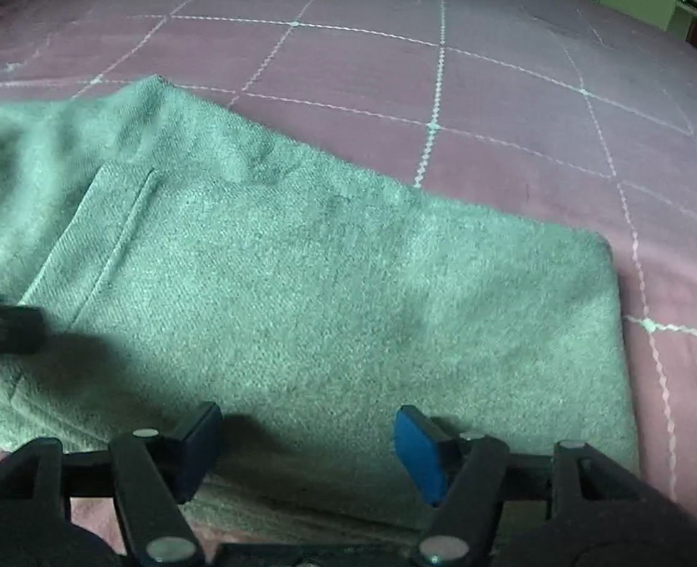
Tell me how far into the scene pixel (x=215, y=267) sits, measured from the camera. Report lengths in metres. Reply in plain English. The depth of pixel (x=215, y=267) is 0.206 metres.
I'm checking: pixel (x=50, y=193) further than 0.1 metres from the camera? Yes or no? Yes
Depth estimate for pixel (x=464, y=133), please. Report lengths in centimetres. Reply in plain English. Seen from the camera, pixel (x=464, y=133) lies at a depth of 32.5 centimetres.
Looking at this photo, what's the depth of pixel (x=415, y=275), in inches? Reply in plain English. Pixel (x=415, y=275) sits 8.4 inches from the camera.
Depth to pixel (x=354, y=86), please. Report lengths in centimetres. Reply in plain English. From where the picture was taken, pixel (x=354, y=86) is about 35.4 centimetres away.
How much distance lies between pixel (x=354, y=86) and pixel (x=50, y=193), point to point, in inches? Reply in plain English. Pixel (x=50, y=193) lies at a distance from pixel (x=354, y=86) of about 9.6 inches.
